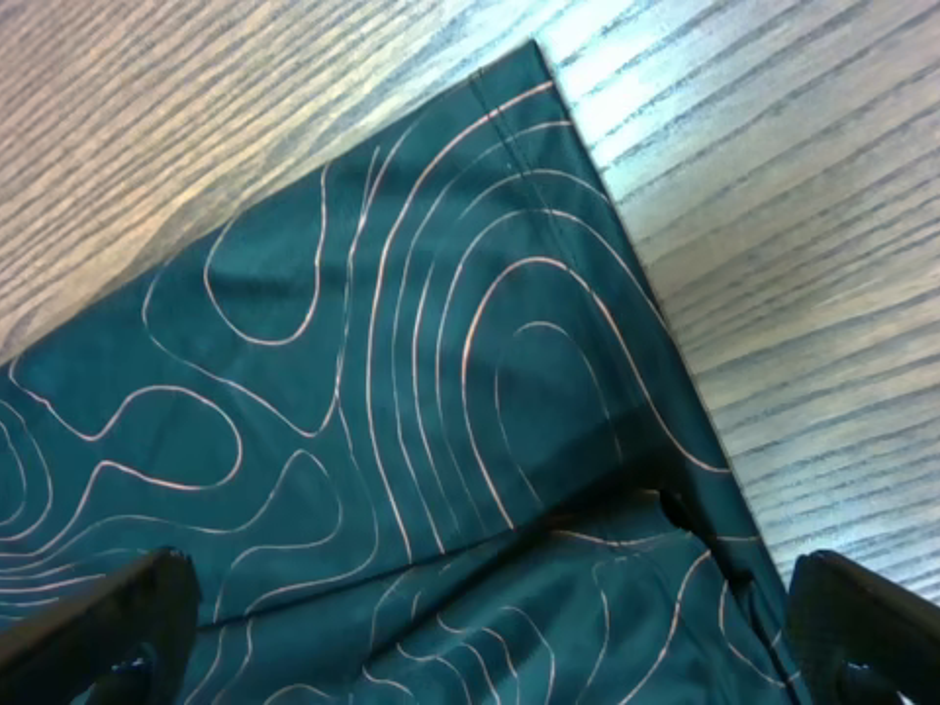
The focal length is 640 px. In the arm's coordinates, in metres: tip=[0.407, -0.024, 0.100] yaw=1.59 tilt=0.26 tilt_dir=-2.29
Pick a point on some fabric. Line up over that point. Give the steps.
Fabric: at (369, 408)
Where the gripper would land: (559, 377)
Offset right in the picture ~ -0.063 m
Offset up in the picture ~ -0.015 m
Picture right, in the arm's axes = (cos(yaw), sin(yaw)) = (cos(1.59), sin(1.59)) = (-0.019, 1.000)
Picture up, in the arm's axes = (-sin(yaw), cos(yaw)) = (-1.000, -0.019)
Move = offset right * picture right + offset up * picture up = -0.063 * (-0.019, 1.000) + (-0.015) * (-1.000, -0.019) = (0.016, -0.063) m
Goal = tip + move = (0.407, -0.024) + (0.016, -0.063) = (0.423, -0.087) m
Distance to move = sqrt(0.016**2 + (-0.063)**2) = 0.065 m
Lined up to begin with (within 0.02 m)? 0.065 >= 0.02, so no
